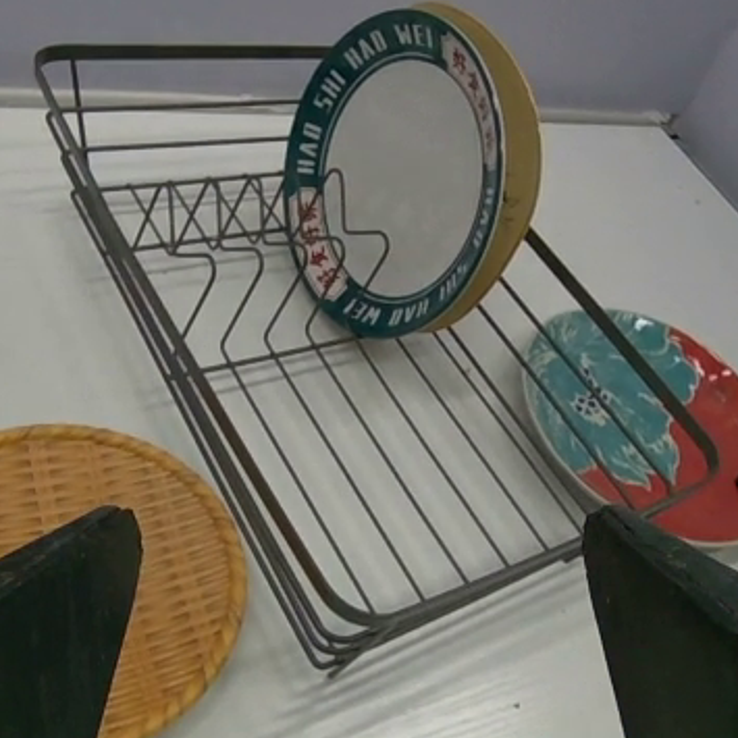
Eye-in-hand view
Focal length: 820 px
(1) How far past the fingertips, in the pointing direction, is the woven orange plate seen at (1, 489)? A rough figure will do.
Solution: Approximately 15 cm
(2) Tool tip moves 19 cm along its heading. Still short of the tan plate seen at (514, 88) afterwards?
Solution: Yes
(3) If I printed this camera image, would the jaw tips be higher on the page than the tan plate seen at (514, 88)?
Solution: No
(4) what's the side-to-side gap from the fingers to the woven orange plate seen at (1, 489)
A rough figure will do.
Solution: Left 19 cm
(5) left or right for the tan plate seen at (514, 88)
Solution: Right
